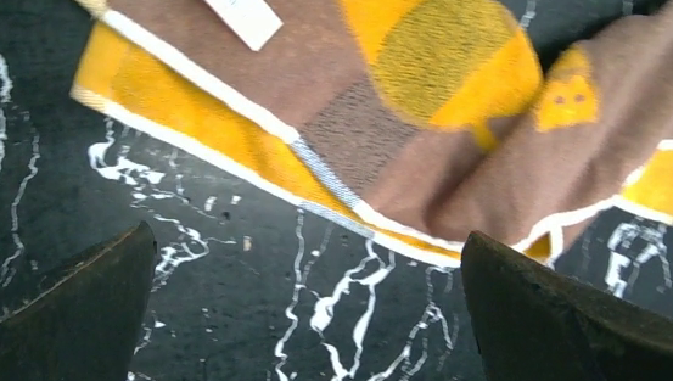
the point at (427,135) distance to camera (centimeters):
26.0
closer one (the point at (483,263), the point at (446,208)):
point at (483,263)
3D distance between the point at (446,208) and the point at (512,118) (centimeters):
5.5
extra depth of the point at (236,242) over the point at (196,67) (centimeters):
5.3
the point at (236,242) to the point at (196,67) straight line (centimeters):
8.9
